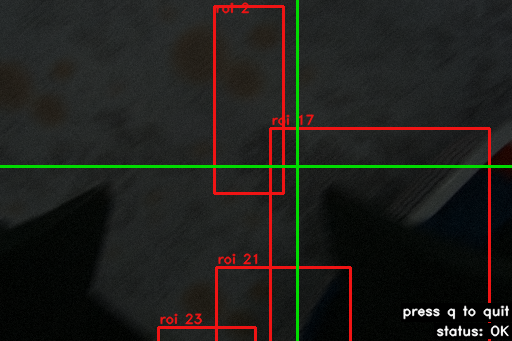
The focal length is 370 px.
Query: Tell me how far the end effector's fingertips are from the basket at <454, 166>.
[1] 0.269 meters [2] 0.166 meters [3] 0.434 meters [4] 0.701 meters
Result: [2] 0.166 meters
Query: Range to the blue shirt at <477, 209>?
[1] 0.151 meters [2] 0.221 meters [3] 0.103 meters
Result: [2] 0.221 meters
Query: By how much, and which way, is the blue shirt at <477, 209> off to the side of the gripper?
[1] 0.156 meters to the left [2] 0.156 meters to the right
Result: [2] 0.156 meters to the right
